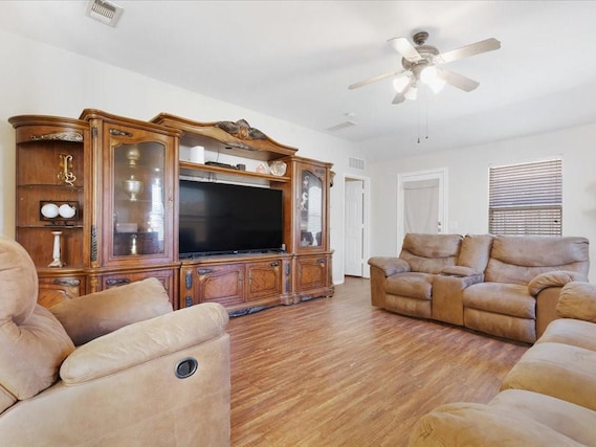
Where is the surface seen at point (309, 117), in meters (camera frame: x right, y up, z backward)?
(0.19, 1.67, -4.65)

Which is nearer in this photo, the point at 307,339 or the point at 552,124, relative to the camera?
the point at 307,339

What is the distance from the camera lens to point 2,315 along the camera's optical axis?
0.85m

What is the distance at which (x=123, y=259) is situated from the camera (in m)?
2.86

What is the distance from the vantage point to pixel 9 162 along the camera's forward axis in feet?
8.87

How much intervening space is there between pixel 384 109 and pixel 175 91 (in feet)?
9.26

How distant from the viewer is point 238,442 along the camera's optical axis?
150 cm

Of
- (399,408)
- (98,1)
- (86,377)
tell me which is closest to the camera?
(86,377)

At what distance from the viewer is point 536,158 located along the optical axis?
4527mm

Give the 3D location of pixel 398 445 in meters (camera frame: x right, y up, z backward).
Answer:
(0.50, -1.11, -1.47)

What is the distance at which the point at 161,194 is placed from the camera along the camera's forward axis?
314 centimetres

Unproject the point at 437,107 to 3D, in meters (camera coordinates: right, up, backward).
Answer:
(1.97, 1.64, -4.15)

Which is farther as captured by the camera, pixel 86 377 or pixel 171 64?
pixel 171 64

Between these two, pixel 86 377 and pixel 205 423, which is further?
pixel 205 423

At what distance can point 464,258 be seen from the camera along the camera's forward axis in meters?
3.63

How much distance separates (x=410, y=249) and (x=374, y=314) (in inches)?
45.2

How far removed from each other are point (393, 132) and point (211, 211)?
3.57 m

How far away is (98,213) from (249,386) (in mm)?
2023

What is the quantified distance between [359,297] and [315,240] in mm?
1116

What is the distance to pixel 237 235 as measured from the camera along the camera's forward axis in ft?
12.7

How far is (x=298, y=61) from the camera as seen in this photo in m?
3.05

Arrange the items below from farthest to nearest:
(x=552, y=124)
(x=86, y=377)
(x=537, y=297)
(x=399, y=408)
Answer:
(x=552, y=124)
(x=537, y=297)
(x=399, y=408)
(x=86, y=377)

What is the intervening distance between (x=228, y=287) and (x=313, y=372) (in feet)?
5.51
